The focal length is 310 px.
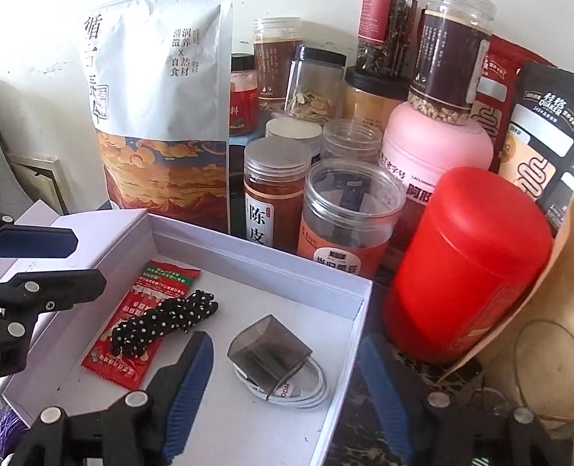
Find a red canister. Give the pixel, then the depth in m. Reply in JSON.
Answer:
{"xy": [469, 261], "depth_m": 0.171}

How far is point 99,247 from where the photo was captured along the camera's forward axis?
246 mm

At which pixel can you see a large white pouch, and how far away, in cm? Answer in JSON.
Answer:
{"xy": [167, 109], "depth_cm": 22.4}

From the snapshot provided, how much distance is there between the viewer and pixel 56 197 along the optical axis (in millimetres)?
728

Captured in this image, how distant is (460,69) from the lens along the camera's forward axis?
19.3 cm

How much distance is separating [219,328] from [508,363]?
23.0 centimetres

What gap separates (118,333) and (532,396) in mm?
296

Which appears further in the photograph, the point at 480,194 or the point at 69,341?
the point at 69,341

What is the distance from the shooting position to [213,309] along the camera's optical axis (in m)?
0.262

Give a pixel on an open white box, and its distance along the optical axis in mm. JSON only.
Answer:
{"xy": [208, 256], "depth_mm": 291}

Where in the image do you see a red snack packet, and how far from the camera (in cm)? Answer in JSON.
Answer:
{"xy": [114, 364], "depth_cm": 21.3}

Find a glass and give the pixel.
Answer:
(555, 375)

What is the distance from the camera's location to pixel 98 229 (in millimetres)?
279

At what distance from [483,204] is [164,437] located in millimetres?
206

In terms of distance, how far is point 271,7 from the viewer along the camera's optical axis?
32.1cm

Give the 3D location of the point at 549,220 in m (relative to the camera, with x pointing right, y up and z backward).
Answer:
(0.203, 0.014, -0.176)

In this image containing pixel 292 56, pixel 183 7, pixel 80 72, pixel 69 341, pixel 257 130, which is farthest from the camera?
pixel 80 72

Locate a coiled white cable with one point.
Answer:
[313,391]

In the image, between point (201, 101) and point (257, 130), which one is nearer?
point (201, 101)

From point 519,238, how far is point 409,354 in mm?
149

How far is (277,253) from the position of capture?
0.853 feet

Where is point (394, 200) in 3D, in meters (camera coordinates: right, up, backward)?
(0.087, 0.027, -0.242)

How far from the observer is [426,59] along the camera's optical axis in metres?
0.208
